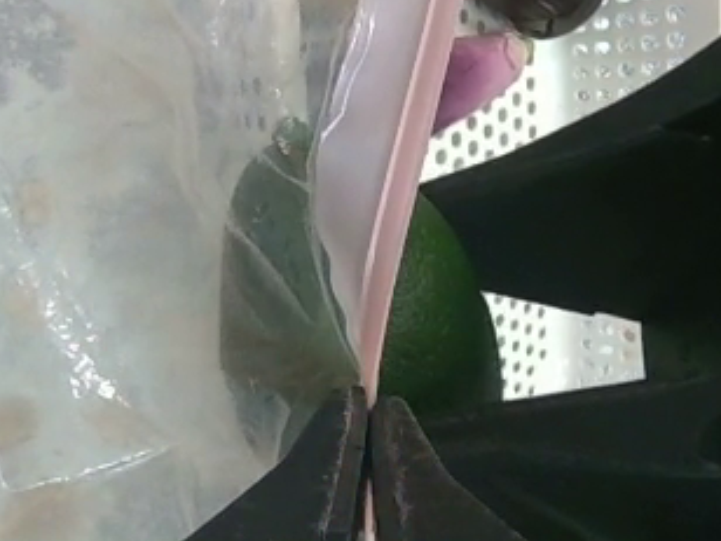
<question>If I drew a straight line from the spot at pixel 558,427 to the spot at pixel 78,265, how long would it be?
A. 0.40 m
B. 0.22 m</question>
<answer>B</answer>
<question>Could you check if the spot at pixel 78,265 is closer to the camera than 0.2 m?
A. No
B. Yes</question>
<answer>A</answer>
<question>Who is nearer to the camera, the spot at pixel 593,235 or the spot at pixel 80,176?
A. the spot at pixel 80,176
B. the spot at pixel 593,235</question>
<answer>B</answer>
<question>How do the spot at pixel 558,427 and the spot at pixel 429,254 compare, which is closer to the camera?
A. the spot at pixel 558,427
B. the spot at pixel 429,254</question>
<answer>A</answer>
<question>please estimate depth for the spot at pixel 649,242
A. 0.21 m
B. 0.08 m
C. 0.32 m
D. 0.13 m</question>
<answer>A</answer>
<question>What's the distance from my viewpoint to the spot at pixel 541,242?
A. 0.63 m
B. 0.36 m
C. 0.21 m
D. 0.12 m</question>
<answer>C</answer>
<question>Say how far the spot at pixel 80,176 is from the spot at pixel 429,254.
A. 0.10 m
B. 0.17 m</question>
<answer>B</answer>
